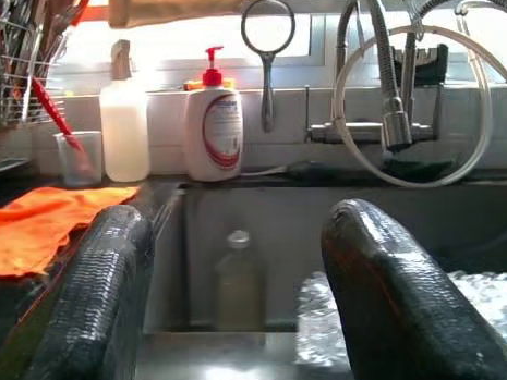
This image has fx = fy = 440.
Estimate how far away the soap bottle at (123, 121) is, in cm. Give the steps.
Real size: about 20.0 cm
Edges: (120, 40), (126, 181)
Size in pixels = sqrt((126 - 120)^2 + (181 - 40)^2) = 141 px
Distance = focal length * real size / size in pixels = 440 * 20.0 / 141 = 62.4 cm
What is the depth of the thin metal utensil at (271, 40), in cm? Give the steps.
Real size: about 7.0 cm
Edges: (244, 40), (291, 40)
Size in pixels = 291 - 244 = 47 px
Distance = focal length * real size / size in pixels = 440 * 7.0 / 47 = 65.5 cm
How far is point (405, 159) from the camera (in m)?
0.650
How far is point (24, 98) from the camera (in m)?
0.532
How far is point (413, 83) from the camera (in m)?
0.608
